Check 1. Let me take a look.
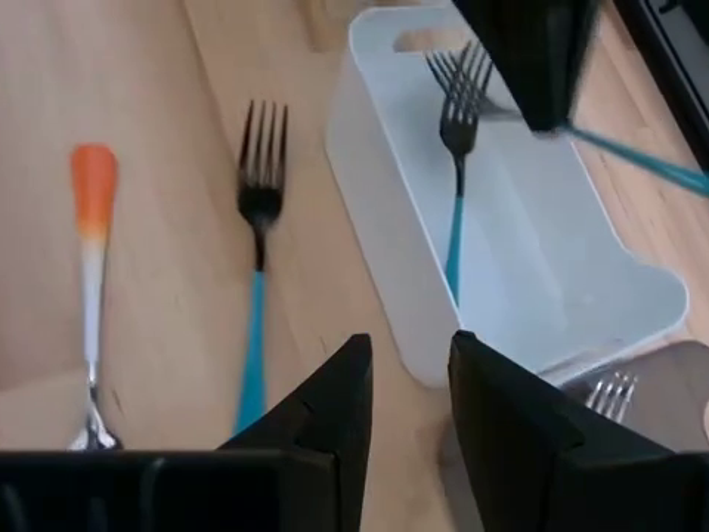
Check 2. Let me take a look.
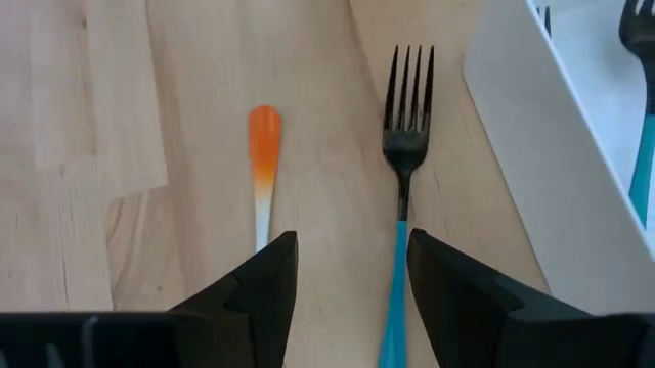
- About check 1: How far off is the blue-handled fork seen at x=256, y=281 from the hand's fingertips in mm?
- 162 mm
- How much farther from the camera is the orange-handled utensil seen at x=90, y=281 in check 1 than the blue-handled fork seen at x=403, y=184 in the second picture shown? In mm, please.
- 43 mm
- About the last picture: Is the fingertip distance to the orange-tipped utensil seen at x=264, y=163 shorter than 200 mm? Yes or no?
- yes
